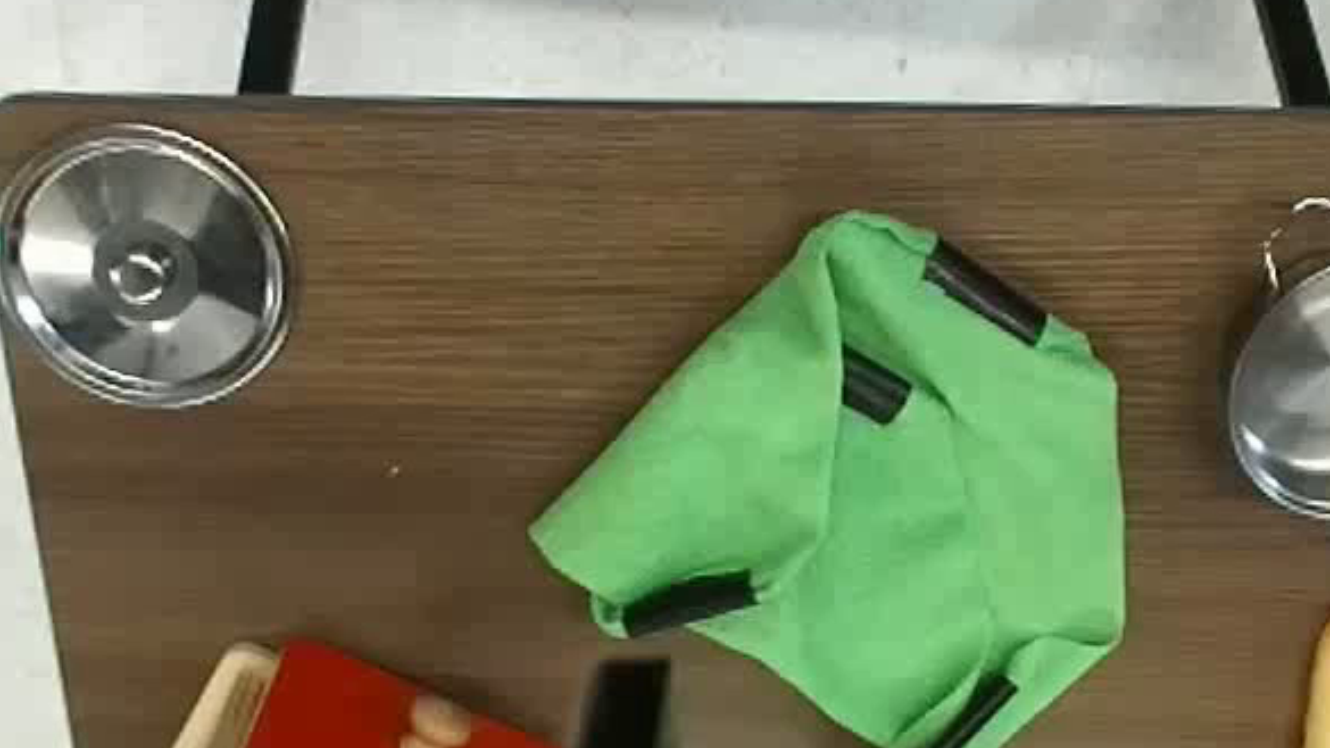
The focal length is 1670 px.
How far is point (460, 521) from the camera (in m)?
0.615
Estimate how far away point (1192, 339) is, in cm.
60.8
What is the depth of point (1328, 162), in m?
0.585
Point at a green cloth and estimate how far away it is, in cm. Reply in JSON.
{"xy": [917, 528], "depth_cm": 61.8}
